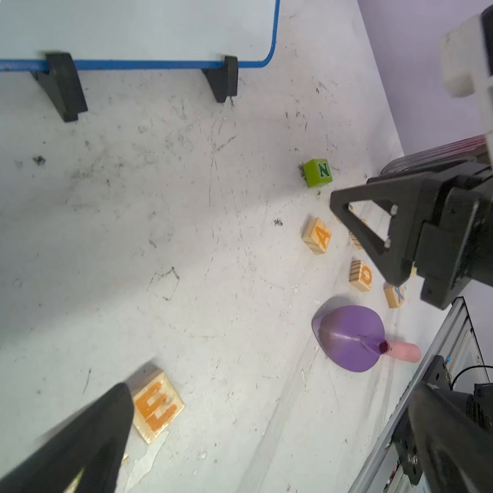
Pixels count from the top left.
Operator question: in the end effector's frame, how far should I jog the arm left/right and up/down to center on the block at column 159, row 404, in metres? The alignment correction needed for the block at column 159, row 404 in the tool frame is 0.076 metres to the left and 0.082 metres down.
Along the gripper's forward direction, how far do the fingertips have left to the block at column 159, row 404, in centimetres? Along where the gripper points, the separation between its tips and the block at column 159, row 404 is 5.5 centimetres.
